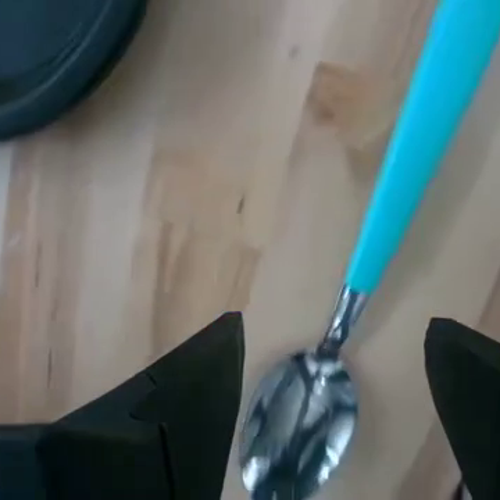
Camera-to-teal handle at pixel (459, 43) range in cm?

12.0

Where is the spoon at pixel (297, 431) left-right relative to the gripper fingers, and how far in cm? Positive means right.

-0.9

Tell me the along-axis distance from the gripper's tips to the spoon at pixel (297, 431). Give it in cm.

2.9

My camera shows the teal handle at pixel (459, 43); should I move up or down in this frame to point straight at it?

up

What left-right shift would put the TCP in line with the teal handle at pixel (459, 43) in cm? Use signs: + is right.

3.4

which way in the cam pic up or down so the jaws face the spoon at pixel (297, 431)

down

